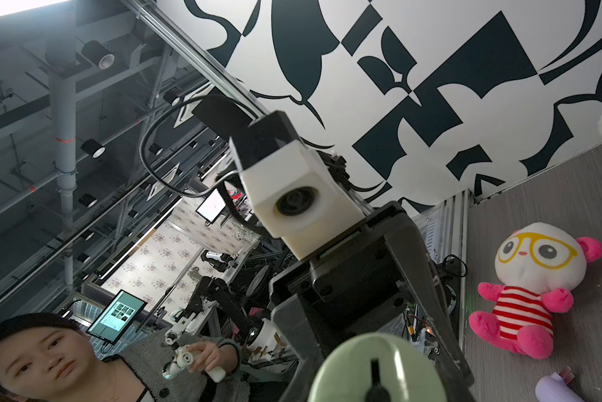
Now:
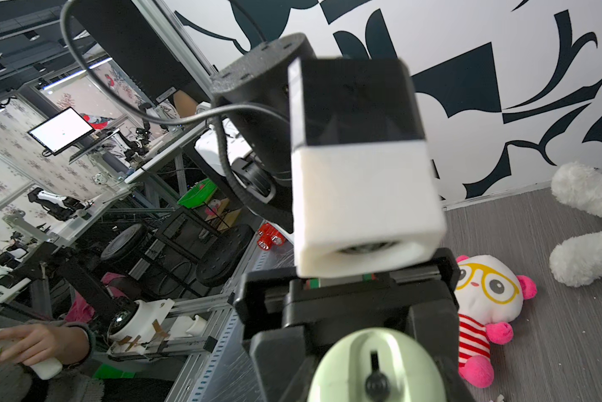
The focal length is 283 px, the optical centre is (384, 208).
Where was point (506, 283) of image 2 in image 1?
[560, 247]
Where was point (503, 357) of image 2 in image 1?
[571, 329]
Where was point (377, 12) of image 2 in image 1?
[387, 30]
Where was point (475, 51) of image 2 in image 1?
[488, 26]
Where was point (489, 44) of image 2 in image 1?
[499, 13]
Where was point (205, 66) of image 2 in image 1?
hidden
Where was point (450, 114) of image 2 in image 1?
[481, 94]
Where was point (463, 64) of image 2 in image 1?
[480, 42]
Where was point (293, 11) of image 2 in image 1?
[323, 57]
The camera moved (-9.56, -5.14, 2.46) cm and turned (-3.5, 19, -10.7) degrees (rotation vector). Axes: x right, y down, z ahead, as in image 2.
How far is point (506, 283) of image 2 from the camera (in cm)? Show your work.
Same point in image 1: (560, 247)
Lens distortion: small
With the camera's turn undone = (560, 247) rotated by (3.5, -19, 10.7) degrees = (441, 245)
Shift in x = 441 - 506 = -65 px
Pixels from centre = 441 - 384 = 57 px
Depth = (focal length * move right - pixels from centre * move ahead) / shift = (283 * (-9.56) - 57 * 2.46) / (-65) = (-2705.48 - 140.22) / (-65) = -2845.7 / (-65) = 43.8 cm
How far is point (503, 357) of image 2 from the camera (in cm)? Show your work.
Same point in image 1: (571, 329)
Lens distortion: small, but non-square pixels can throw off triangulation
Depth by eye ≈ 43.4 cm
